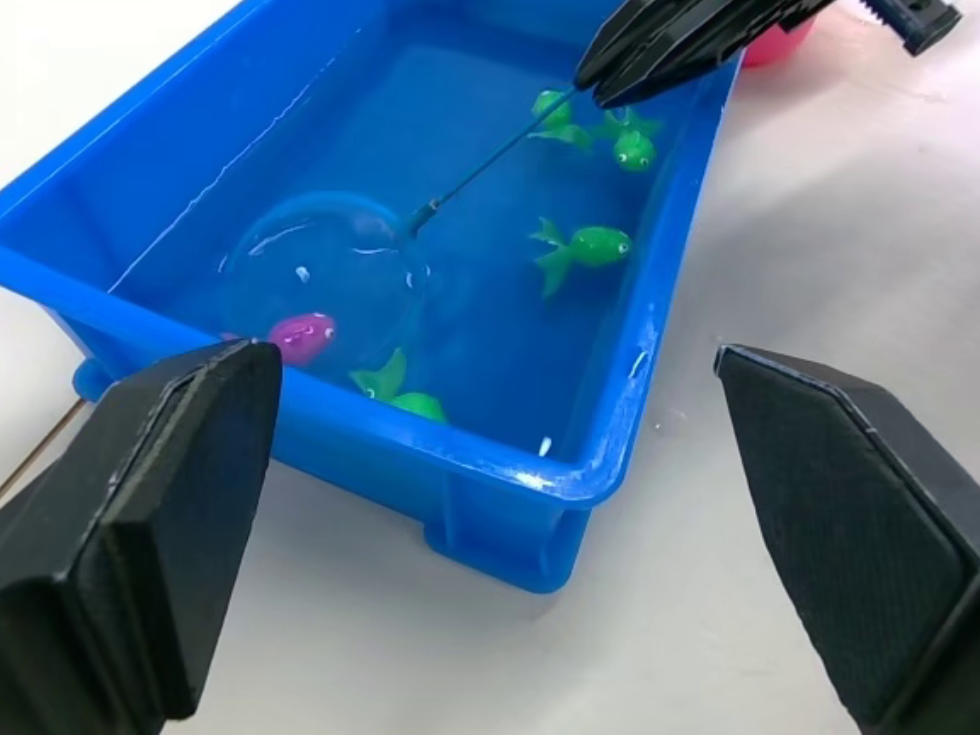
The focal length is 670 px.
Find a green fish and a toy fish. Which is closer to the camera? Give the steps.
Green fish: pixel (594, 245), depth ≈ 24.9 cm
Toy fish: pixel (300, 336), depth ≈ 21.2 cm
Comparison: 21.2 < 24.9
Answer: toy fish
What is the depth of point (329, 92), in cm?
30.4
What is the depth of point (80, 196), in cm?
19.8
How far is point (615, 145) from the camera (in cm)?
29.5
